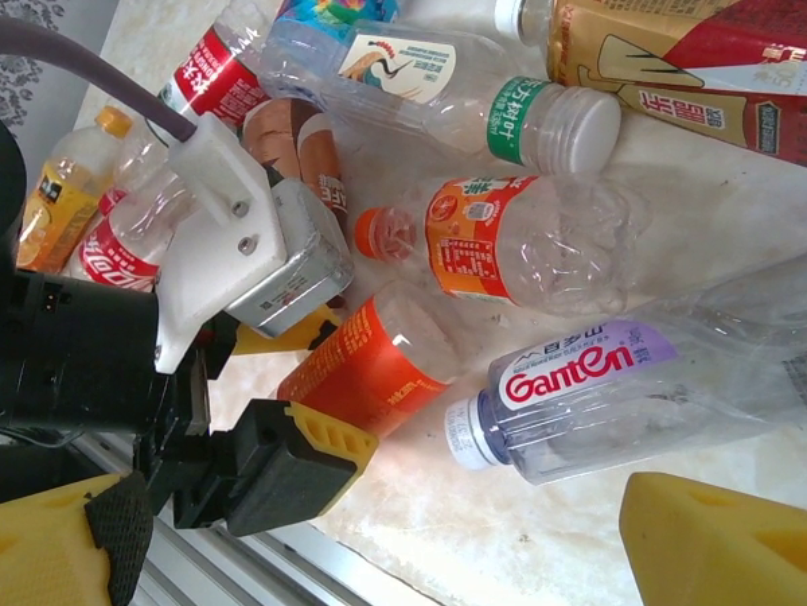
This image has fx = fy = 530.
Question: Quick one: is the purple-labelled bottle seen at (584, 376) leftward of the tool tip?
(A) Yes
(B) No
Answer: (B) No

